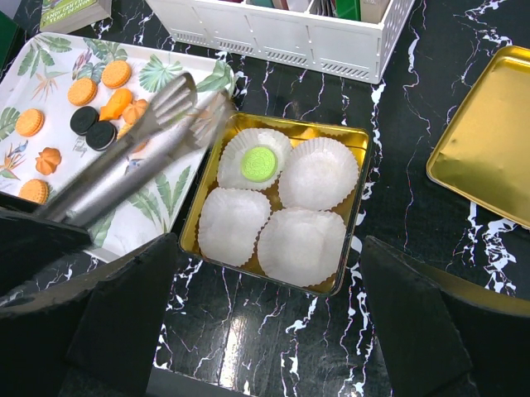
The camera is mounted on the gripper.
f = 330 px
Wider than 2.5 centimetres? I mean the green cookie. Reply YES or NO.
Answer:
YES.
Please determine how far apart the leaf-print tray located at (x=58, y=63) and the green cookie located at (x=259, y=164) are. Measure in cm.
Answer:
Around 44.1 centimetres.
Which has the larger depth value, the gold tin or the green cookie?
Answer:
The green cookie is further.
